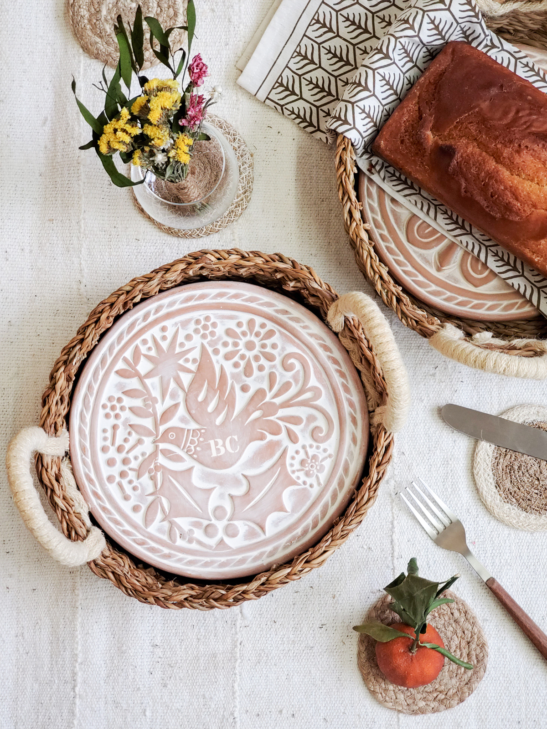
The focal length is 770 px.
Along the viewing direction, how far away is the glass vase, in inches?
Answer: That's 24 in.
Along the viewing direction, how far away is the faux clementine, in inches?
Answer: That's 23 in.
Along the viewing direction, how far away is the woven jute coaster seen at (449, 676), in inches?
Answer: That's 25 in.
